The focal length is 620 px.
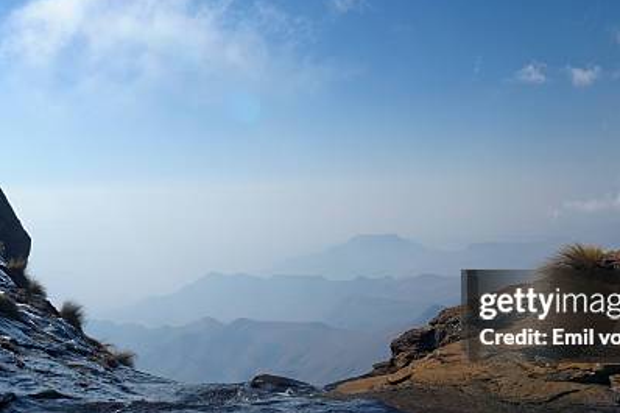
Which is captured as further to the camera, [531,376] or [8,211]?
[8,211]

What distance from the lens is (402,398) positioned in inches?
444

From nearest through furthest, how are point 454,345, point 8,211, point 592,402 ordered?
point 592,402 → point 454,345 → point 8,211

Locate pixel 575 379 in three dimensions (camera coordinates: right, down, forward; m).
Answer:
(4.58, 2.99, 10.27)

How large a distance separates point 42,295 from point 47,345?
9.09 m

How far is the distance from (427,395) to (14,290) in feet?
57.3

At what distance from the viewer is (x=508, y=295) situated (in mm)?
15342

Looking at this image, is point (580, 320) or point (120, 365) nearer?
point (580, 320)

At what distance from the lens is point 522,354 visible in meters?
12.4

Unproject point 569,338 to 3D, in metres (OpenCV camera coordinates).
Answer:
(5.30, 2.71, 12.18)

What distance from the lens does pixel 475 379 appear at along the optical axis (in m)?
11.4

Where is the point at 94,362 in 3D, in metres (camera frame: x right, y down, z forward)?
(-6.30, 4.60, 19.06)

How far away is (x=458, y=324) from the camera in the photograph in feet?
52.8

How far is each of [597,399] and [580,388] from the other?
1.75ft

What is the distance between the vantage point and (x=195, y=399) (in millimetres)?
14687

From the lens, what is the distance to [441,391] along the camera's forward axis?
11177 mm

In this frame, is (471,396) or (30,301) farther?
(30,301)

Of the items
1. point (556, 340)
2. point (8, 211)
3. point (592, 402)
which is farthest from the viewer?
point (8, 211)

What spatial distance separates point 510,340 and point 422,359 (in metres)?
2.60

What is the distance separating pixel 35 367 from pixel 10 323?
393cm

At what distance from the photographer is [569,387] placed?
32.9 feet

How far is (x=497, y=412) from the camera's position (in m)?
9.65

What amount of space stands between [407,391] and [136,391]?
292 inches
